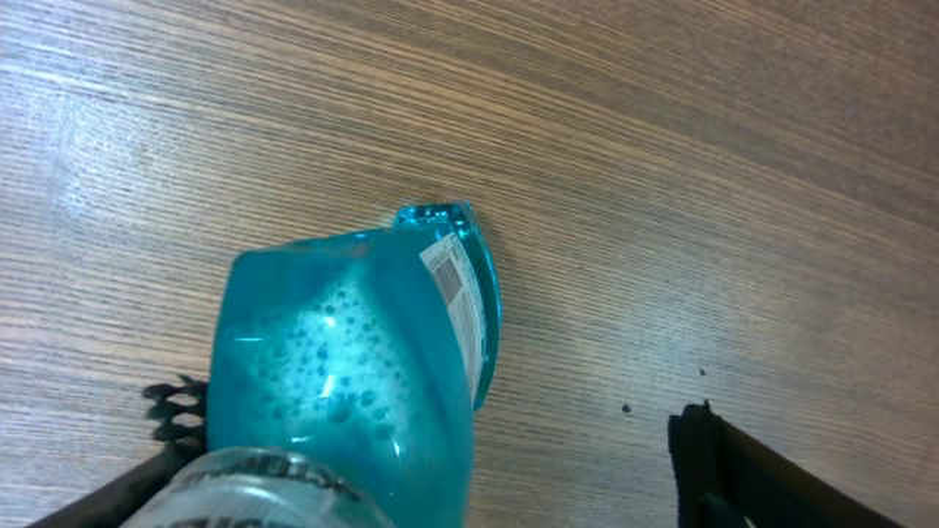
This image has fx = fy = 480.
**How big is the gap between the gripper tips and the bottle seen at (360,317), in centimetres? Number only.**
3.3

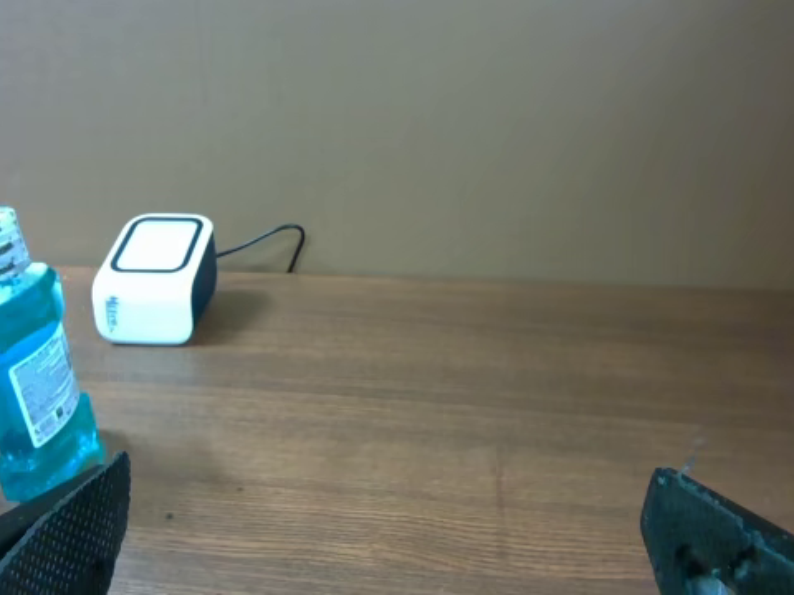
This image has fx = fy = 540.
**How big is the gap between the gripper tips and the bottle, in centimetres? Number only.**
26.7

